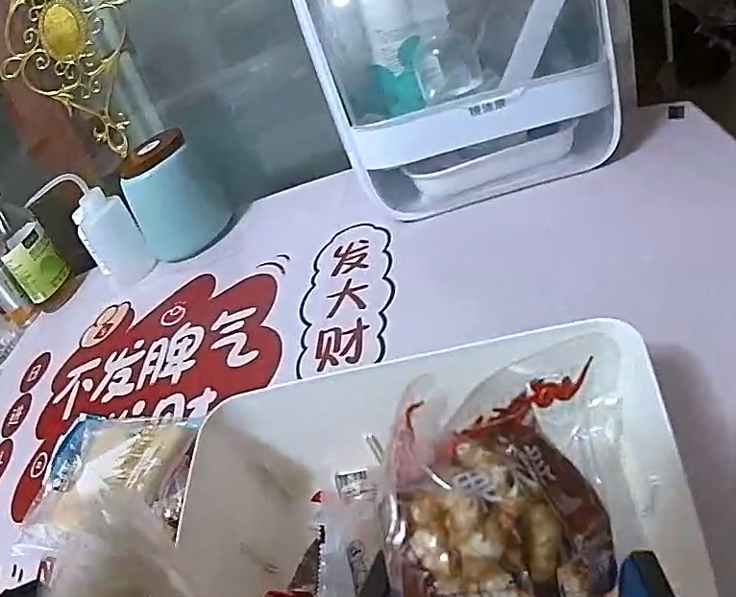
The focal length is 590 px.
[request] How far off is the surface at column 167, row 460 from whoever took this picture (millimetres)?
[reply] 409 millimetres
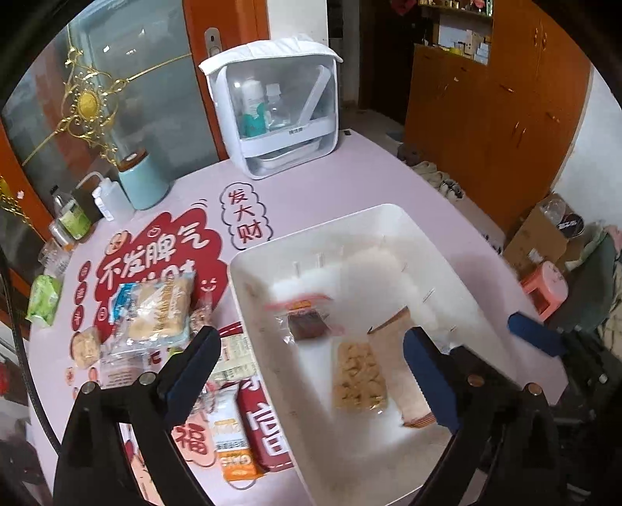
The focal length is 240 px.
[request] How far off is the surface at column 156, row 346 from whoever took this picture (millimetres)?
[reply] 263 millimetres
